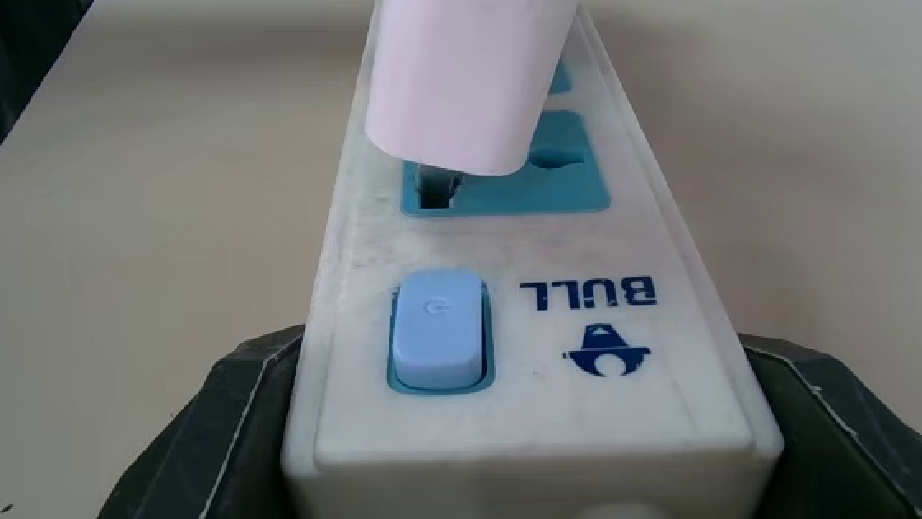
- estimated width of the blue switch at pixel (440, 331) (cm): 1
